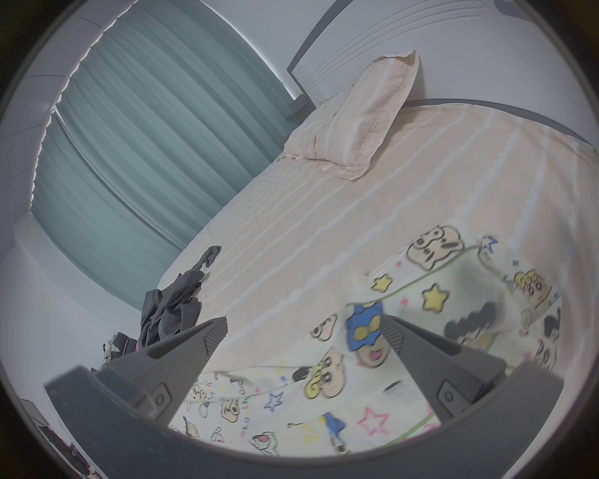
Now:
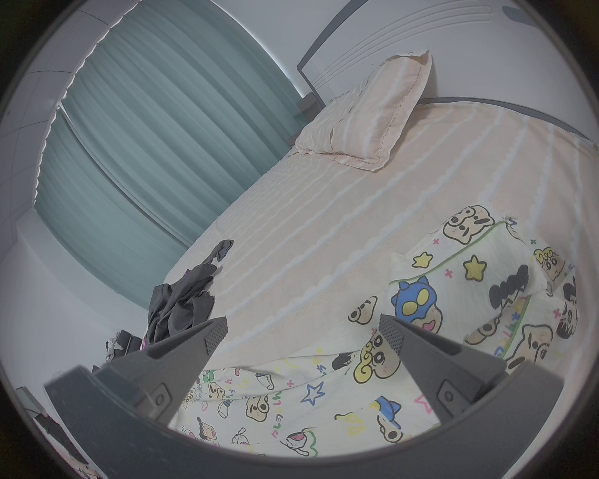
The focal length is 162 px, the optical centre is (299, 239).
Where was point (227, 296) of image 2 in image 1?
[212, 303]
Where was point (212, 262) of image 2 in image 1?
[201, 268]
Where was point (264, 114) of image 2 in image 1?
[256, 116]
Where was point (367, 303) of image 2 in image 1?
[328, 321]
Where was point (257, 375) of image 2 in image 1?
[231, 380]
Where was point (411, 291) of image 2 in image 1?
[365, 316]
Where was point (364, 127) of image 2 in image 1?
[345, 133]
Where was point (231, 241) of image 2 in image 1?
[219, 248]
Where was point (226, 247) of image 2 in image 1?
[214, 253]
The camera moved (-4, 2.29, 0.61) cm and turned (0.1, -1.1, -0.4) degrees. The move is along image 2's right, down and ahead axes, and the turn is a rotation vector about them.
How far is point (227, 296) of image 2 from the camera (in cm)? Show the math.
Same point in image 1: (212, 303)
Lens distortion: too large to triangulate
Depth by eye ≈ 36.9 cm
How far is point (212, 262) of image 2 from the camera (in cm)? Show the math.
Same point in image 1: (201, 268)
Lens distortion: too large to triangulate
Depth by eye ≈ 57.9 cm
